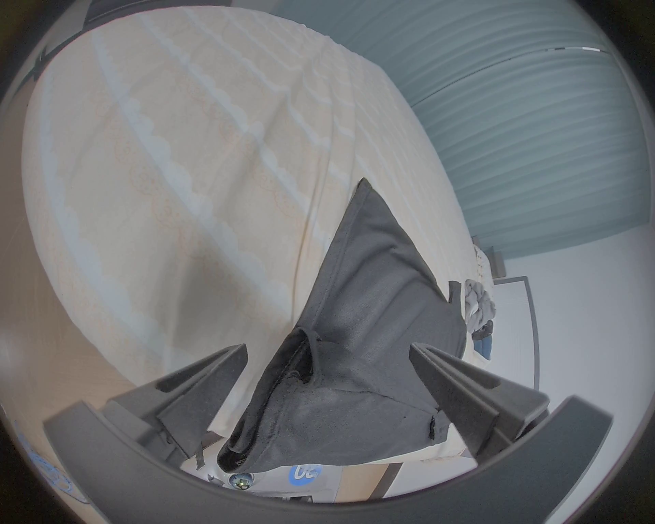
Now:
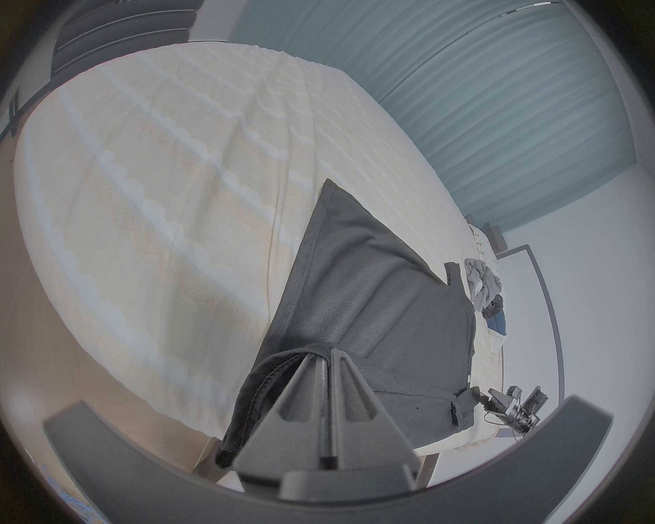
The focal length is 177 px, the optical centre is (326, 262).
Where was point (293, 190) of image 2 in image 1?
[331, 183]
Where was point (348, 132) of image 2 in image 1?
[384, 132]
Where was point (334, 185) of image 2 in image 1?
[370, 186]
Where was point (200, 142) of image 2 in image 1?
[241, 110]
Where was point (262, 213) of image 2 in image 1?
[298, 202]
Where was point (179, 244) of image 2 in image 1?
[205, 222]
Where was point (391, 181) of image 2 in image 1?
[416, 190]
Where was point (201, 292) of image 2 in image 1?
[223, 281]
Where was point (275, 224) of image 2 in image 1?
[309, 217]
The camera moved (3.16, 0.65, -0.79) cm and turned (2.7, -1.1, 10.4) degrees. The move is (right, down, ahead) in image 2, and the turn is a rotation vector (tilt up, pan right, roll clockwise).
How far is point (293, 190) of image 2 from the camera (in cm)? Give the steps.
Match in image 1: (331, 183)
Lens distortion: small
Without the rotation = (331, 183) rotated by (-2.7, 1.1, -10.4) degrees = (321, 193)
Shift in x = 321 - 293 = 28 px
Pixels from centre = 321 - 326 = -5 px
Depth = (focal length * move right - pixels from centre * move ahead) / shift = (177 * 3.16 - (-5) * (-0.79)) / 28 = (559.32 - 3.95) / 28 = 555.37 / 28 = 19.8 cm
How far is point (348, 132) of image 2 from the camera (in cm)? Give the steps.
Match in image 1: (384, 132)
Lens distortion: too large to triangulate
Depth by eye: about 35.7 cm
